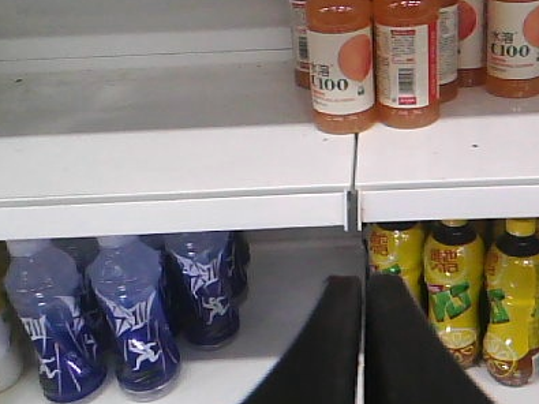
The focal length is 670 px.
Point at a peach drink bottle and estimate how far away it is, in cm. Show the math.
Position in the image: (336, 6)
Edge pixels: (308, 28), (370, 25)
Apparent size = √((370 - 308)² + (28 - 25)²) = 62 px
True size ≈ 5.8 cm
Distance from the camera = focal length × true size / apparent size = 670 × 5.8 / 62 = 62.7 cm
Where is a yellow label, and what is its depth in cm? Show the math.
Position in the image: (395, 249)
Edge pixels: (370, 263), (422, 263)
Apparent size = 422 - 370 = 52 px
True size ≈ 5.8 cm
Distance from the camera = focal length × true size / apparent size = 670 × 5.8 / 52 = 74.7 cm
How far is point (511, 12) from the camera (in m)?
0.69
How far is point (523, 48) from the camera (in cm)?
69.7
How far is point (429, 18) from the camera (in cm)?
62.7
